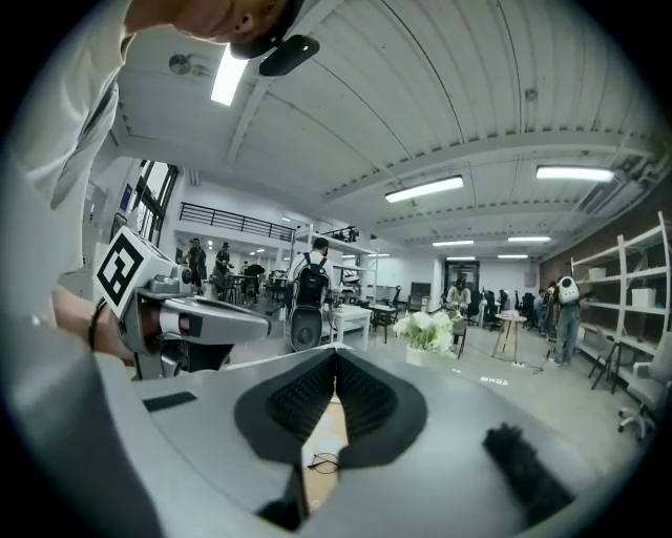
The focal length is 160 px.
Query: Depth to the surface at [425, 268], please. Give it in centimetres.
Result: It's roughly 493.0 cm from the lens.
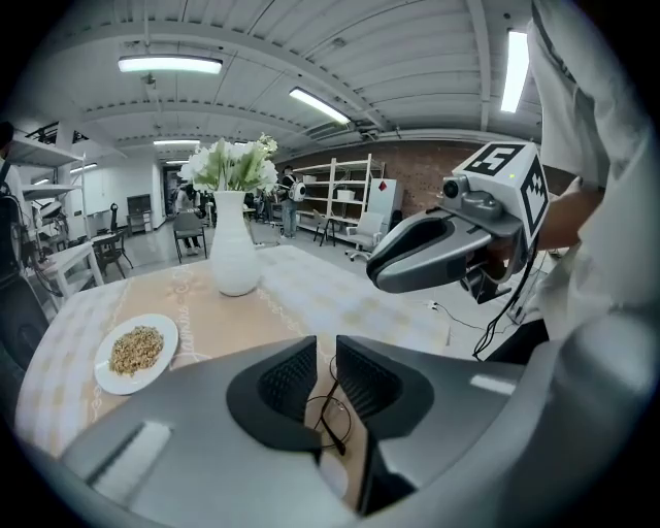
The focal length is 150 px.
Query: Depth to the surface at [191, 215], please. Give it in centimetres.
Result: It's roughly 189.3 cm from the lens.
